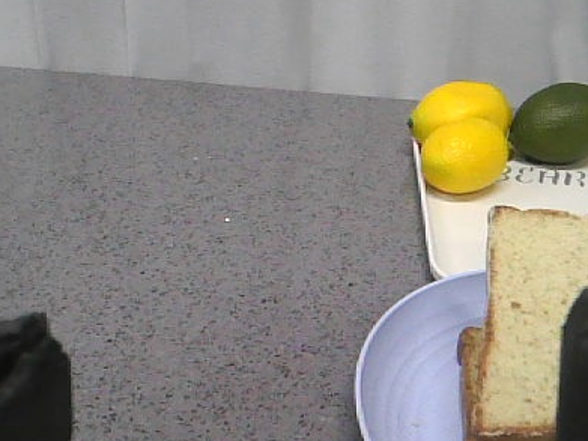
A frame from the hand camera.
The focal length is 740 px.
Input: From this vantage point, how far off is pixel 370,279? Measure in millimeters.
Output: approximately 463 millimeters
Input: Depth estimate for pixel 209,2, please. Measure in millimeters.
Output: approximately 719 millimeters
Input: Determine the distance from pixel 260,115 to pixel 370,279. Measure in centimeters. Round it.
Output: approximately 28 centimeters
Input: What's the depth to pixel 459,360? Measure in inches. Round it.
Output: approximately 15 inches
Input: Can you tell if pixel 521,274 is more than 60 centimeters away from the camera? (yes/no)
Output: no
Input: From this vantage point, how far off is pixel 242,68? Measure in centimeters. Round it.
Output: approximately 75 centimeters
